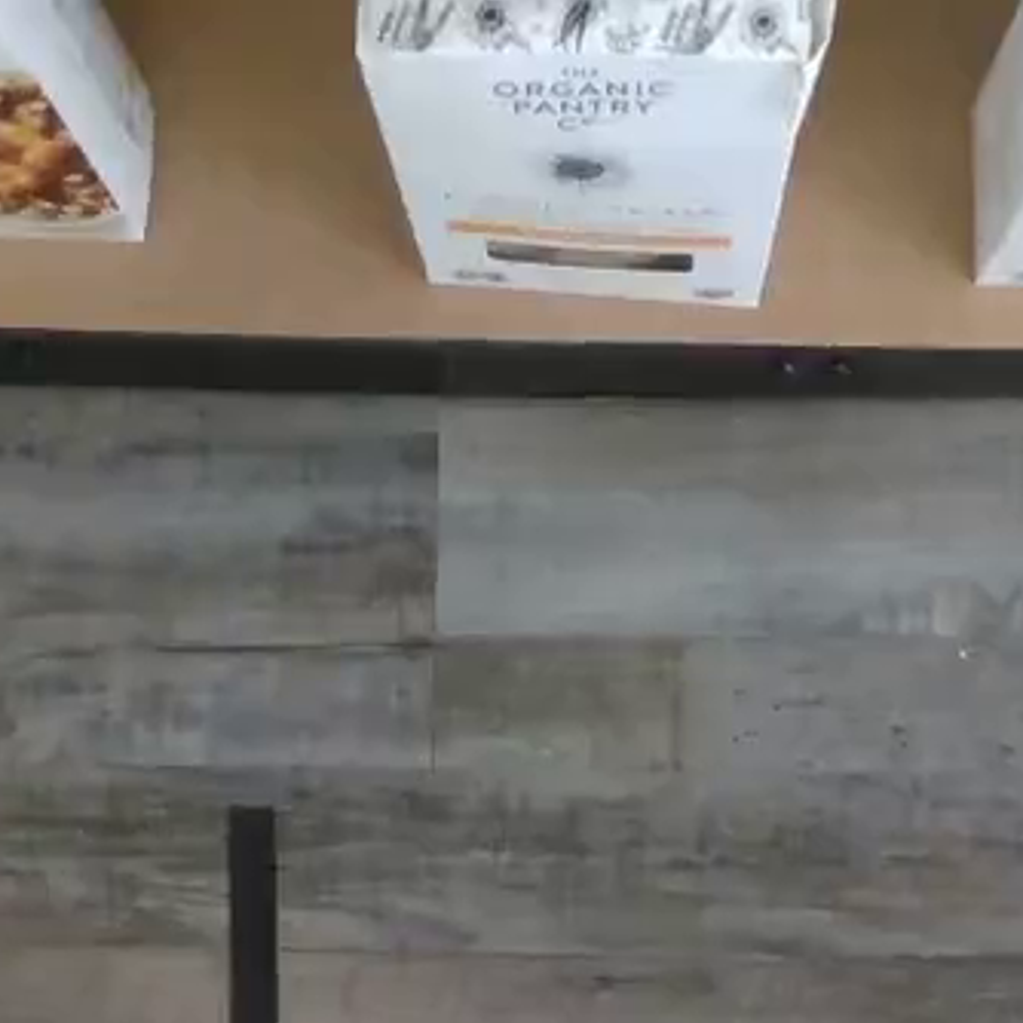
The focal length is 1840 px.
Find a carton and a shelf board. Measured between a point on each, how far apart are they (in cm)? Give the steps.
Carton: pixel (586, 145), depth ≈ 53.5 cm
Shelf board: pixel (280, 225), depth ≈ 67.4 cm
Offset in the image plane ≈ 10.7 cm
Depth offset = 67.4 − 53.5 = 13.9 cm
Total distance = √(offset in the image plane² + depth offset²) = √(10.7² + 13.9²) = 17.5 cm
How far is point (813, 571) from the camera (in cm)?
72.5
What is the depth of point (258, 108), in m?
0.68
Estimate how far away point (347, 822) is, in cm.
72.6
